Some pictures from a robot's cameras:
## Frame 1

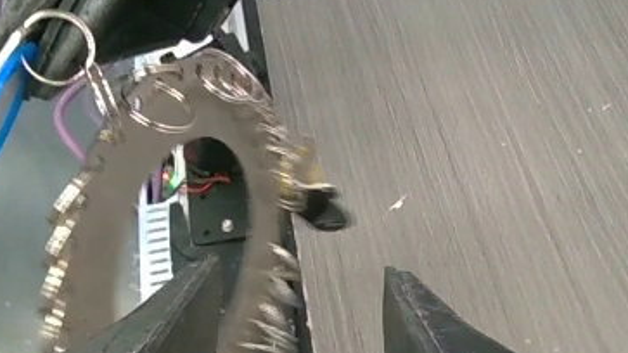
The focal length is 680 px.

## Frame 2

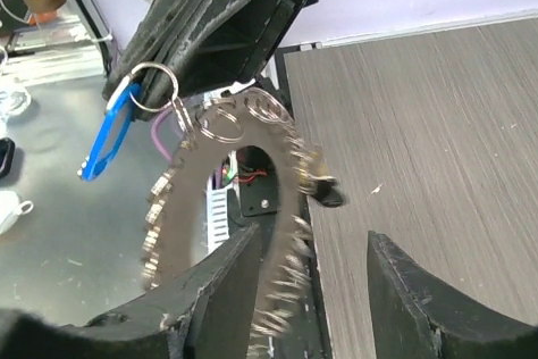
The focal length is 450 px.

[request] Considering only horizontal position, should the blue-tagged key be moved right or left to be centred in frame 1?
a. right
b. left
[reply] a
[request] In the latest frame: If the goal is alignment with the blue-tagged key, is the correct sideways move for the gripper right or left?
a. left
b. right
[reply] a
